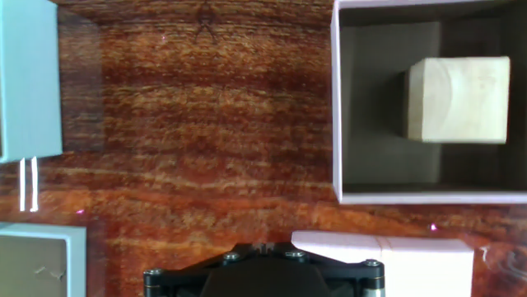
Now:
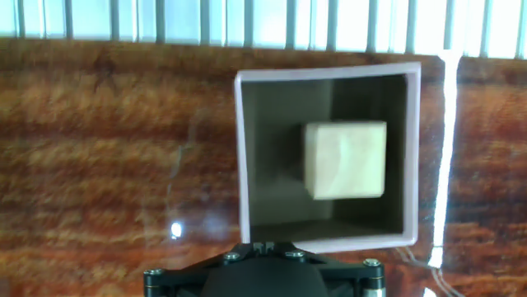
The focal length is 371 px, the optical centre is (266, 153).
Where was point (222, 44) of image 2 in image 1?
out of view
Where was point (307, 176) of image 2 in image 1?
[411, 124]
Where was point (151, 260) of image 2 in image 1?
[241, 210]
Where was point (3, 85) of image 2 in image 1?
[116, 32]
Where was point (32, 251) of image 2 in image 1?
[130, 192]
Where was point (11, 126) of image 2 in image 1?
[120, 71]
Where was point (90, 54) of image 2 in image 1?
[194, 3]
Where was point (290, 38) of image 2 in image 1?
out of view
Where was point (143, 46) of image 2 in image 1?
out of view
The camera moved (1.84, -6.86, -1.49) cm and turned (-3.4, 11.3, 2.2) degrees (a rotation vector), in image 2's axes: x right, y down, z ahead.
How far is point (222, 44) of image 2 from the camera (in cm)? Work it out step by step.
In image 1: out of view, so can't triangulate
Estimated depth ~ 34.9 cm
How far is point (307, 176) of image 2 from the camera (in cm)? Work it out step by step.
In image 1: (411, 124)
Lens distortion: small
Corrected for the turn = (411, 124) rotated by (3.4, -11.3, -2.2) degrees = (331, 100)
Shift in y = 100 - 176 = -76 px
Pixels from centre = 100 - 153 = -53 px
Depth = (focal length * move down - pixels from centre * move ahead) / shift = (371 * (-6.86) - (-53) * (-1.49)) / (-76) = (-2545.06 - 78.97) / (-76) = -2624.03 / (-76) = 34.5 cm
